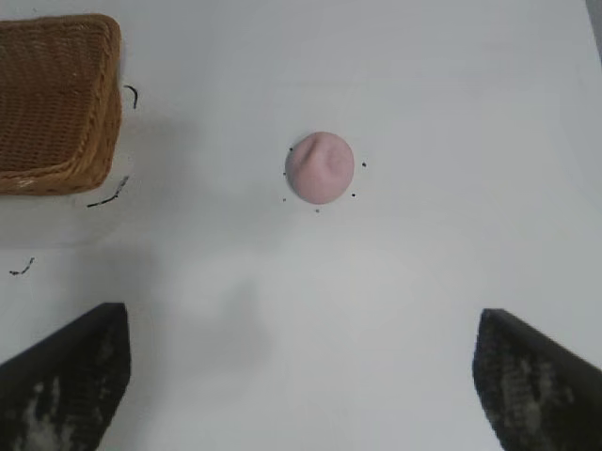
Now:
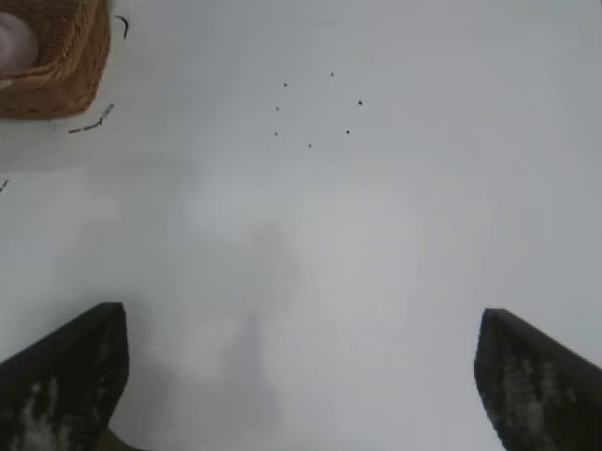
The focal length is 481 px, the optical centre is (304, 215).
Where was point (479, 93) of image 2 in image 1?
[478, 150]
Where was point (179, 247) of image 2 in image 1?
[198, 320]
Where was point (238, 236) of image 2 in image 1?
[253, 306]
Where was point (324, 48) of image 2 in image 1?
[327, 109]
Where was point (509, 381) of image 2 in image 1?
on the gripper
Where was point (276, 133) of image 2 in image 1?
[284, 199]
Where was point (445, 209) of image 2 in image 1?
[450, 272]
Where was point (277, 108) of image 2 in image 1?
[284, 173]
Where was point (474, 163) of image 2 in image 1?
[476, 223]
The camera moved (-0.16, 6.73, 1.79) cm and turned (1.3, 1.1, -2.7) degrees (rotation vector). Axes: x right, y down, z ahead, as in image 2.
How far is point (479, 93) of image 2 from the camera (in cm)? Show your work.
Same point in image 1: (478, 150)
Lens distortion: small
With the camera's turn undone = (478, 150) rotated by (-1.3, -1.1, 2.7) degrees = (470, 169)
Disparity in y = 169 − 93 = 76 px
Pixels from centre = 169 − 215 = -46 px
Depth = (focal length × move down − pixels from centre × move ahead) ÷ disparity = (481 × 6.73 − (-46) × 1.79) ÷ 76 = (3237.13 − (-82.34)) ÷ 76 = 3319.47 ÷ 76 = 43.7 cm
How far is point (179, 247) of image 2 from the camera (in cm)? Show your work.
Same point in image 1: (198, 320)
Lens distortion: small
With the camera's turn undone = (198, 320) rotated by (-1.3, -1.1, 2.7) degrees = (183, 327)
Disparity in y = 327 − 247 = 80 px
Pixels from centre = 327 − 215 = 112 px
Depth = (focal length × move down − pixels from centre × move ahead) ÷ disparity = (481 × 6.73 − 112 × 1.79) ÷ 80 = (3237.13 − 200.48) ÷ 80 = 3036.65 ÷ 80 = 38.0 cm
